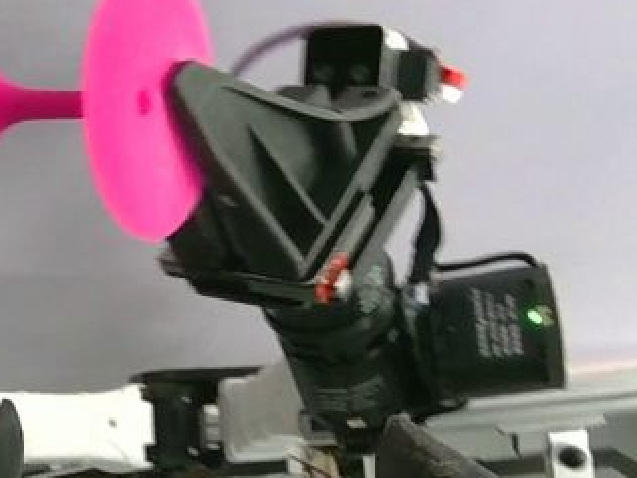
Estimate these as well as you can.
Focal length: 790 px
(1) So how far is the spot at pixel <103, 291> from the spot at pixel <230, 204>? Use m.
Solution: Estimated: 0.534 m.
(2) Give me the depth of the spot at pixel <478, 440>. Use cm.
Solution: Approximately 81.8 cm.
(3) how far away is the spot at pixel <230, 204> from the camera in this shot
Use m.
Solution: Maybe 0.254 m.
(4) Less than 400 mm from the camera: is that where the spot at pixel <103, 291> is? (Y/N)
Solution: N.
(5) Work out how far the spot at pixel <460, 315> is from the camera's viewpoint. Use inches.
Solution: 13.6 in.
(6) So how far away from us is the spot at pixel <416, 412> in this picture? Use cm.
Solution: Depth: 37.1 cm.
